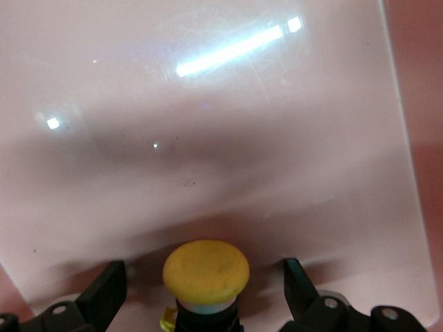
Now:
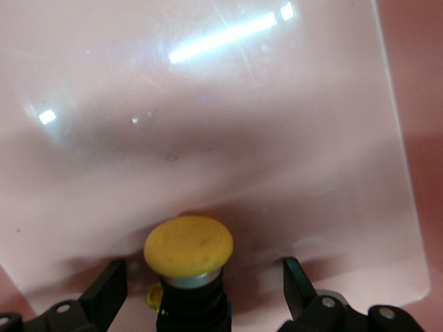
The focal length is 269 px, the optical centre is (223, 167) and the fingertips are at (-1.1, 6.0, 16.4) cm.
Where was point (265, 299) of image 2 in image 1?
[266, 301]
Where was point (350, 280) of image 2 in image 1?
[353, 284]
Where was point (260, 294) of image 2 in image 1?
[261, 297]
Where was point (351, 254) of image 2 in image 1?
[354, 257]
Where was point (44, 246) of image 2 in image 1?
[45, 249]
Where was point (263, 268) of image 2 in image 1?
[264, 271]
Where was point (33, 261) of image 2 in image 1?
[33, 264]
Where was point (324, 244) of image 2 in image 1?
[327, 248]
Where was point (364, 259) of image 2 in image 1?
[368, 263]
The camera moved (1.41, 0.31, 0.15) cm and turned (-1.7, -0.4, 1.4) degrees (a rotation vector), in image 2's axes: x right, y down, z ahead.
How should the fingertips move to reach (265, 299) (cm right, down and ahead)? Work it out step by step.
Same point in image 1: (266, 301)
Lens distortion: small
Corrected for the turn = (266, 301) rotated by (1.7, 0.4, -1.4) degrees = (270, 290)
Disparity in y = 290 - 299 = -9 px, too small to triangulate
Depth ≈ 15.7 cm
Right of the camera = (x - centre x) · depth / focal length = (265 - 223) · 15.7 / 269 = 2.5 cm
Down from the camera = (y - centre y) · depth / focal length = (299 - 167) · 15.7 / 269 = 7.7 cm
Offset = (right, down, depth) - fingertips = (2.5, 7.7, 15.7) - (-1.1, 6.0, 16.4) = (3.6, 1.7, -0.7) cm
Between the fingers? maybe
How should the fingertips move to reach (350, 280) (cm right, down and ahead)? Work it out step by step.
Same point in image 1: (353, 284)
Lens distortion: small
Corrected for the turn = (353, 284) rotated by (1.7, 0.4, -1.4) degrees = (356, 272)
Disparity in y = 272 - 280 = -8 px, too small to triangulate
Depth ≈ 15.3 cm
Right of the camera = (x - centre x) · depth / focal length = (350 - 223) · 15.3 / 269 = 7.2 cm
Down from the camera = (y - centre y) · depth / focal length = (280 - 167) · 15.3 / 269 = 6.4 cm
Offset = (right, down, depth) - fingertips = (7.2, 6.4, 15.3) - (-1.1, 6.0, 16.4) = (8.3, 0.4, -1.1) cm
Between the fingers? no
